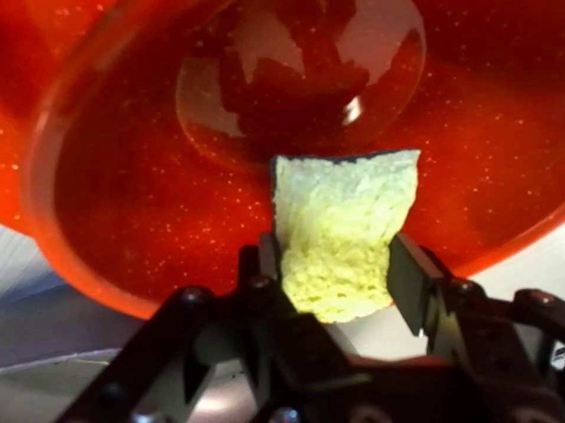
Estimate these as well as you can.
Operator: How much is the distance from point (75, 322) to point (70, 231)? I need it in cm. A rough figure will do. Write numbers in words.
Robot: seven centimetres
Operator: Can you measure point (448, 52) to the sponge near (346, 205)? I need it in cm. A rough figure will do. Write numbers in words.
Robot: seven centimetres
Operator: Quick one: depth of the sponge near (346, 205)? I need it in cm. A rough figure will do. Write numbers in words.
Robot: sixteen centimetres
